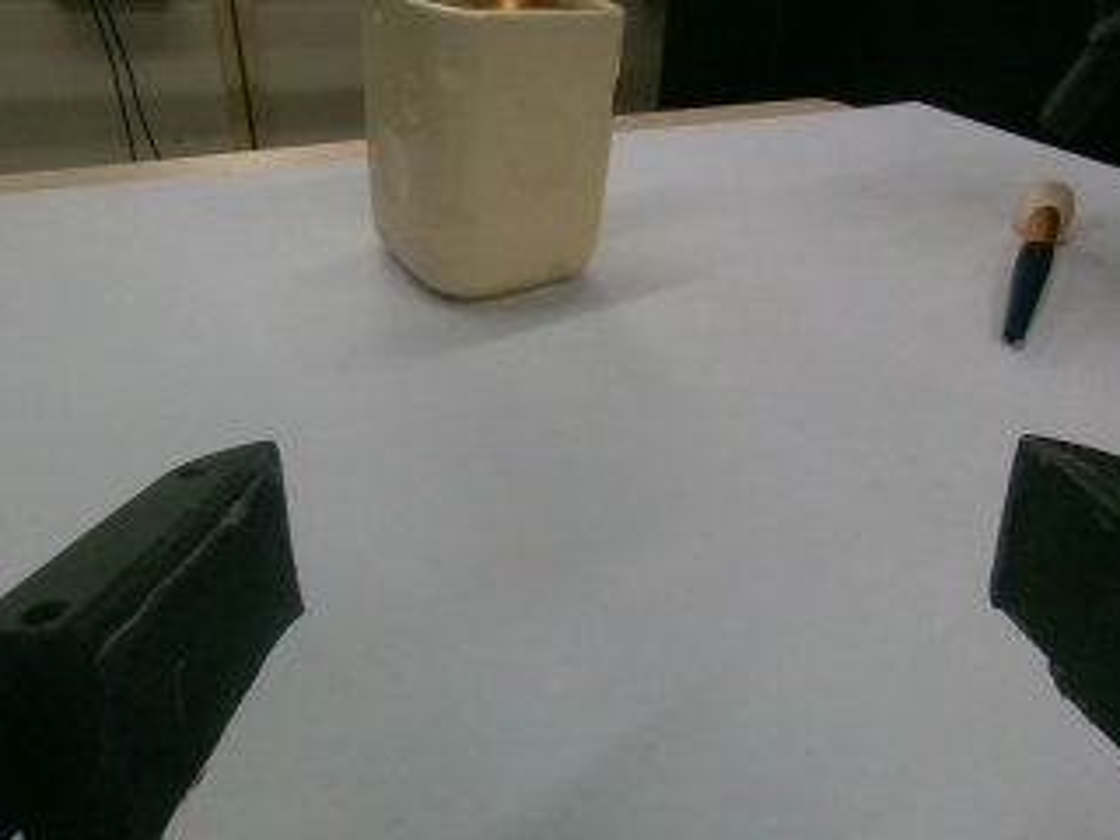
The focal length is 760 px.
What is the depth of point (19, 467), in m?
0.21
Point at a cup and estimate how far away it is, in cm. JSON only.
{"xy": [491, 141], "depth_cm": 27.0}
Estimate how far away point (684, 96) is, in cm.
148.2
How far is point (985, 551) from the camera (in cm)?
22.2
